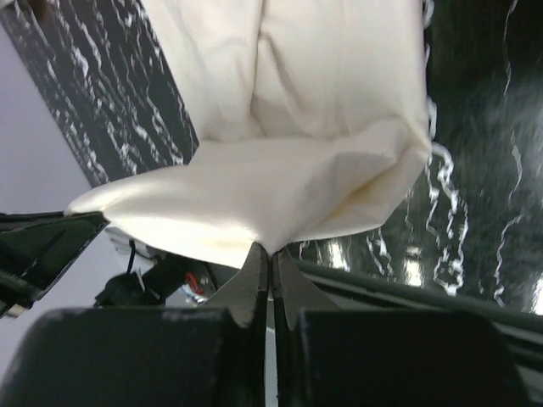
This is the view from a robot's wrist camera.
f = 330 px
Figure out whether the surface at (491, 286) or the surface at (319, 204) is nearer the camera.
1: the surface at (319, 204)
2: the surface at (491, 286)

1

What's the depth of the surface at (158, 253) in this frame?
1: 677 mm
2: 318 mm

1

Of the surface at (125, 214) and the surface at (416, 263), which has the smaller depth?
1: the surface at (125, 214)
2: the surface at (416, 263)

1

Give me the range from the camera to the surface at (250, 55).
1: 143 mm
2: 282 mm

2

